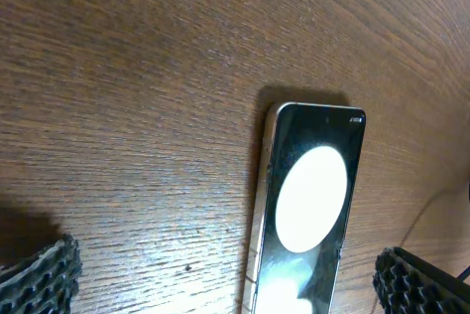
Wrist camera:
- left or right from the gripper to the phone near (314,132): Right.
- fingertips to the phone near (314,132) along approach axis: 7 cm.
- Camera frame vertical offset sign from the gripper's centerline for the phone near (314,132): Up.
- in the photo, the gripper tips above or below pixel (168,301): Above.
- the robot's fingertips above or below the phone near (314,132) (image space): Below.
